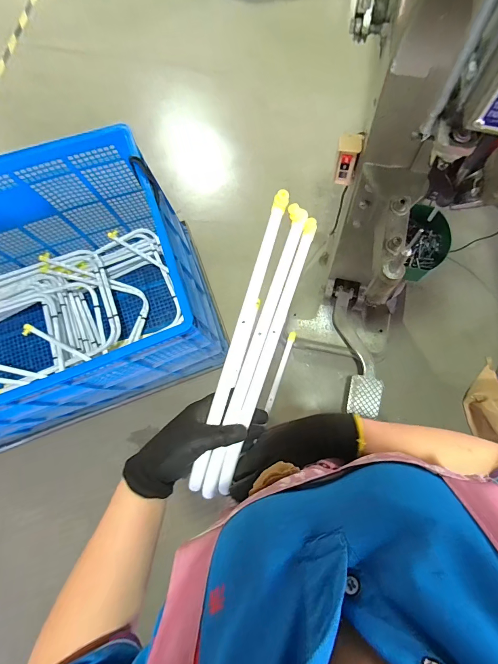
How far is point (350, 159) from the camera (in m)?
0.699
